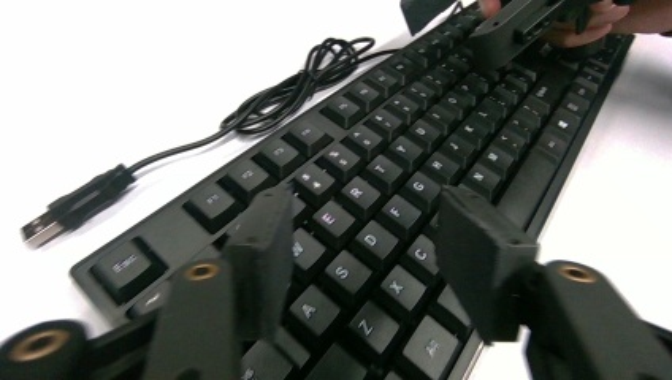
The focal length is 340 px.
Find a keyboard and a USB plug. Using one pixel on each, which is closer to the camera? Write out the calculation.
Keyboard: pixel (433, 124), depth ≈ 18.9 cm
USB plug: pixel (73, 209), depth ≈ 14.2 cm
Comparison: 14.2 < 18.9
Closer: USB plug
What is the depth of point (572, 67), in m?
0.253
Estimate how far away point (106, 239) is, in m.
0.145
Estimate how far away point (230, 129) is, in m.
0.180
